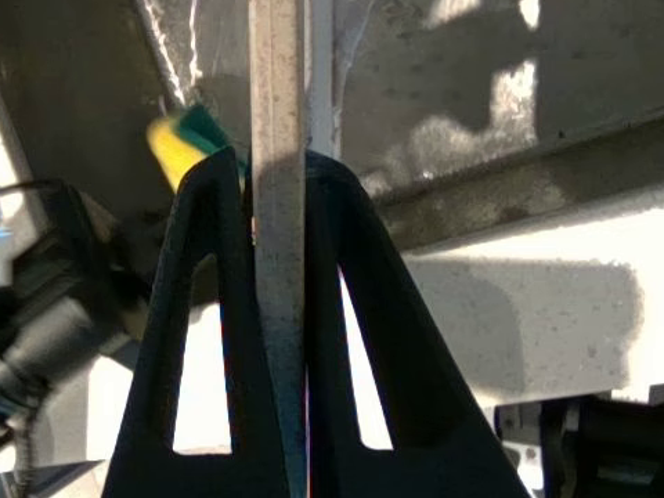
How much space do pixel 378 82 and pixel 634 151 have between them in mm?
214

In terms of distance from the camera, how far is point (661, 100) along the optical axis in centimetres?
63.5

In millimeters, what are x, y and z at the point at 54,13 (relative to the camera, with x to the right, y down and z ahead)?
(-244, -208, 744)

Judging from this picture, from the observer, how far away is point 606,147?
24.86 inches

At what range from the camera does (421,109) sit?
0.715m

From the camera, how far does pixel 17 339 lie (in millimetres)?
443

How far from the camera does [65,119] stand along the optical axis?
0.733m

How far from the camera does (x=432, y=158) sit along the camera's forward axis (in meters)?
0.725

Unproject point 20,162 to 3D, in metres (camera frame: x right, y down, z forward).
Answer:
(-0.255, -0.071, 0.693)

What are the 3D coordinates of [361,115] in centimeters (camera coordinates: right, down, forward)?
(2.1, -11.2, 74.8)

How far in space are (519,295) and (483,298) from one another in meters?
0.021

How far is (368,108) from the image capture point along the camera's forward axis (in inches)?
29.13

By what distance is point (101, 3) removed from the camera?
2.617ft

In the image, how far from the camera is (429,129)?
28.18 inches
